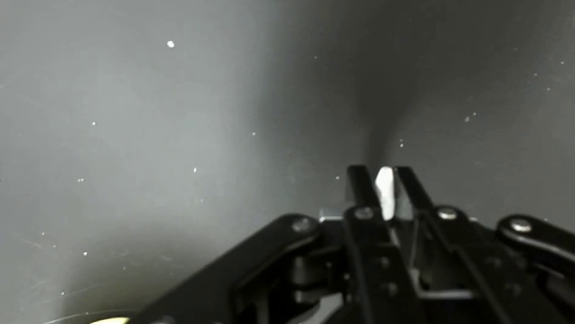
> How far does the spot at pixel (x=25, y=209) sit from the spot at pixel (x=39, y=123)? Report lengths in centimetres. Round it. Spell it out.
four centimetres
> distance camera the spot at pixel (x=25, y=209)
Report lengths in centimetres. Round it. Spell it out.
twenty-two centimetres
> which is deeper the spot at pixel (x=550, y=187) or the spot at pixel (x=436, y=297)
the spot at pixel (x=550, y=187)
